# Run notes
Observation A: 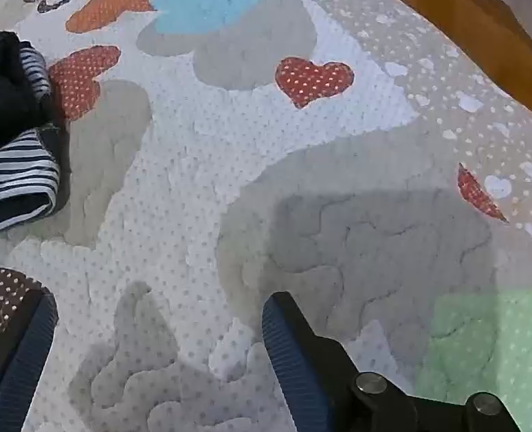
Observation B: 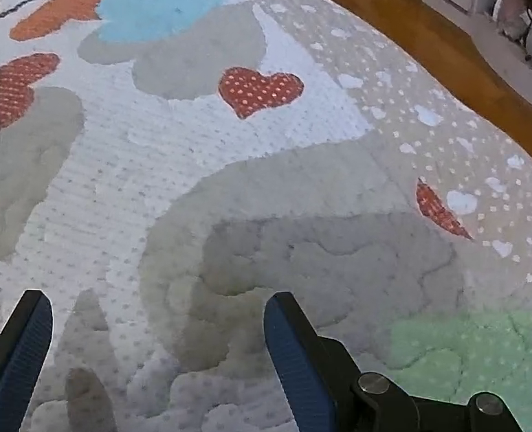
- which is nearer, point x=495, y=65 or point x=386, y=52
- point x=386, y=52
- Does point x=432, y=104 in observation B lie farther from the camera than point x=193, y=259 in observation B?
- Yes.
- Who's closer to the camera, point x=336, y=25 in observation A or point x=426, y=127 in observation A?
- Point x=426, y=127 in observation A.
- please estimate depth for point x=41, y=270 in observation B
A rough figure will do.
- Somewhere near 14 cm.
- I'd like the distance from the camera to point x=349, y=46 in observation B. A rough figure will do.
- Roughly 25 cm from the viewpoint.
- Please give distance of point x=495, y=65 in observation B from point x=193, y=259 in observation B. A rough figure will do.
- Just about 139 cm.
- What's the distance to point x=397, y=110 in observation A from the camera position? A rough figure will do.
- Maybe 21 cm.
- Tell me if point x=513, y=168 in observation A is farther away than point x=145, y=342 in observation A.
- Yes.
